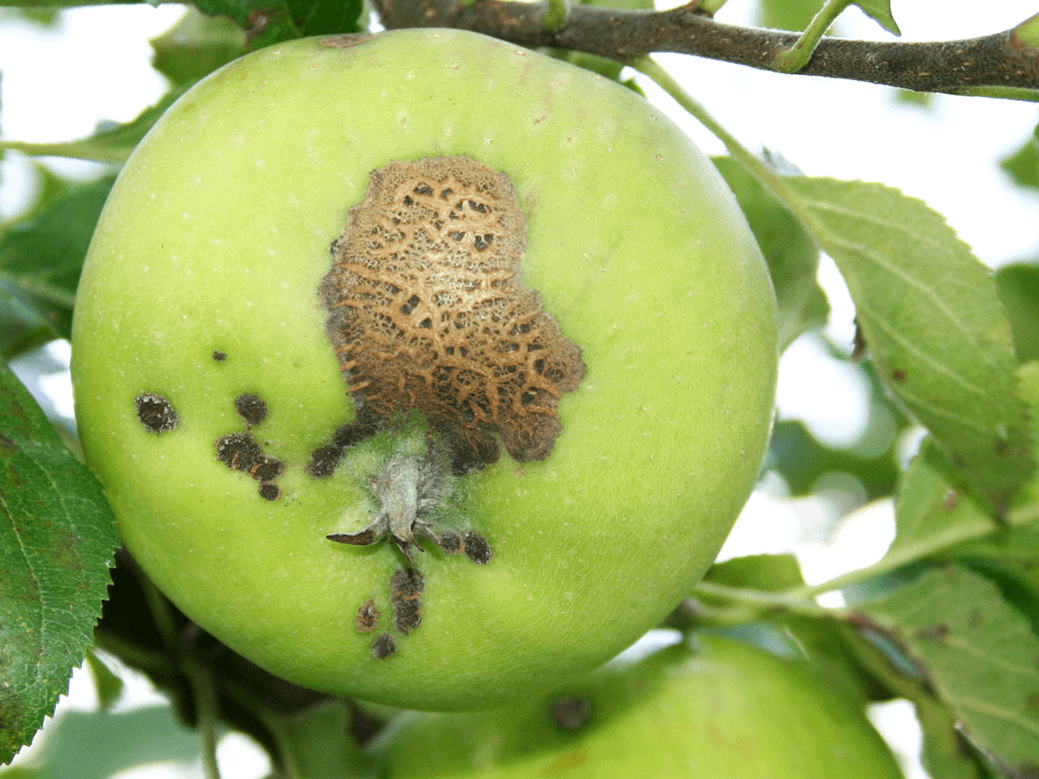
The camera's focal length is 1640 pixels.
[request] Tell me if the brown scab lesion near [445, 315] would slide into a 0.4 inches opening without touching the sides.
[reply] No.
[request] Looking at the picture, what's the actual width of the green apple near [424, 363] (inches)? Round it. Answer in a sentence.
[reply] The breadth of the green apple near [424, 363] is about 3 inches.
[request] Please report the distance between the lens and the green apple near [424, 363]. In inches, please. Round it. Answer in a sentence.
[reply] The green apple near [424, 363] is at a depth of 6 inches.
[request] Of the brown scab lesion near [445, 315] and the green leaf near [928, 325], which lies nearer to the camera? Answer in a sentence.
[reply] Measured from the camera, the closer of the brown scab lesion near [445, 315] and the green leaf near [928, 325] is the brown scab lesion.
